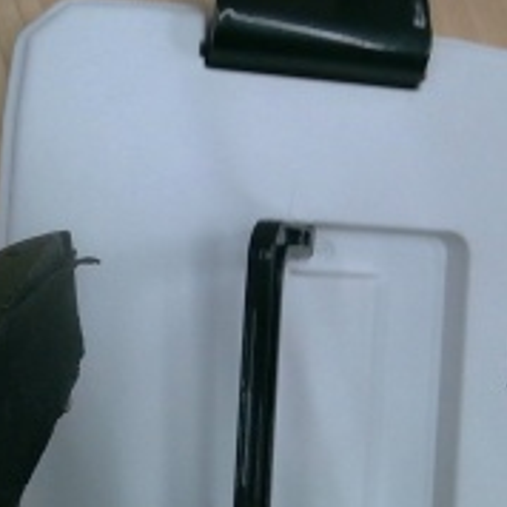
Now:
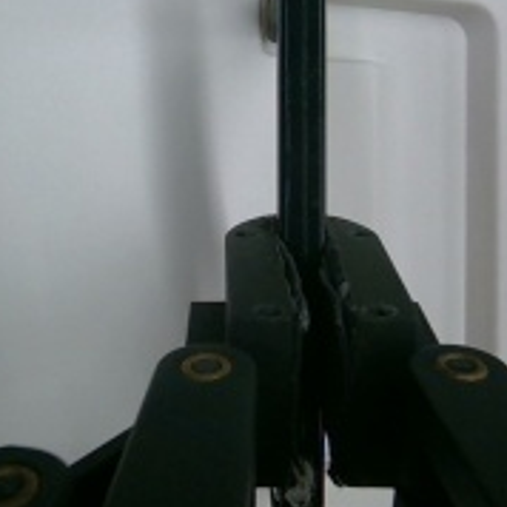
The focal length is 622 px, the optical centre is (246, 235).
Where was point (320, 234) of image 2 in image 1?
moved
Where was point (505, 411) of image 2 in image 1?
on the gripper
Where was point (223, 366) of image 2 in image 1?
on the gripper
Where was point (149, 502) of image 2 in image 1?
on the gripper
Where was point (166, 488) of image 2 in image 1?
on the gripper
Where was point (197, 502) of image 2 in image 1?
on the gripper
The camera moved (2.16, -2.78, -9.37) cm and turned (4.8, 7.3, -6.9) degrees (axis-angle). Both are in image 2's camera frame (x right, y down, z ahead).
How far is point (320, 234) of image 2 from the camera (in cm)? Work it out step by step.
Same point in image 1: it moved, so can't triangulate
Estimated depth ≈ 10.1 cm
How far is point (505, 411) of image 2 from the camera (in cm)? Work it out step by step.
Same point in image 1: it moves with the camera, so can't triangulate
Estimated depth ≈ 6.4 cm
